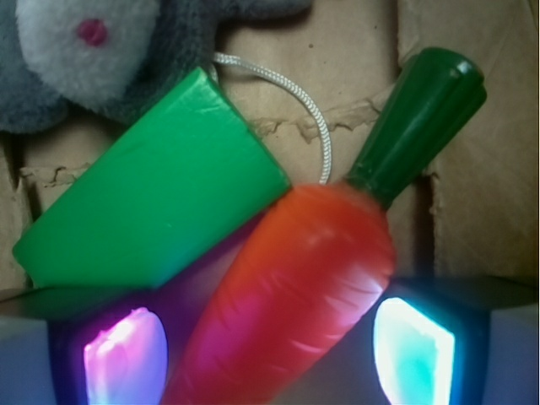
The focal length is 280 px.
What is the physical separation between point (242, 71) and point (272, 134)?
0.061 ft

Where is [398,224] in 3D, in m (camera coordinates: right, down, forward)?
(0.039, 0.005, 0.075)

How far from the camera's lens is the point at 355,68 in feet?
0.229

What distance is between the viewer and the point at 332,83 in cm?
7.0

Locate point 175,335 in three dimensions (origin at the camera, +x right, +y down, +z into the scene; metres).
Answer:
(-0.023, 0.037, 0.078)

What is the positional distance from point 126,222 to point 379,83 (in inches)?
2.85

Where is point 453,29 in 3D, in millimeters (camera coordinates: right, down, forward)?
(52, -47, 68)

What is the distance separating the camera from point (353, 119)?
0.230 ft

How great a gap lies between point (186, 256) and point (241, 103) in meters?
0.042

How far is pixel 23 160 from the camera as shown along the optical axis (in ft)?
0.255

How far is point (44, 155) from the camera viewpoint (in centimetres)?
7.8

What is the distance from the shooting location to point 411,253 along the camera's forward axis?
7.6 centimetres

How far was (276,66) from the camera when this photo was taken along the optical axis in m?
0.071

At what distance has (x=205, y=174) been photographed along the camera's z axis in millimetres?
63

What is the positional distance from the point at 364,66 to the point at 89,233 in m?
0.081

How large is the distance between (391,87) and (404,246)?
4.3cm

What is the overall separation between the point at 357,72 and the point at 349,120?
0.013 metres

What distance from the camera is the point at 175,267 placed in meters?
0.068
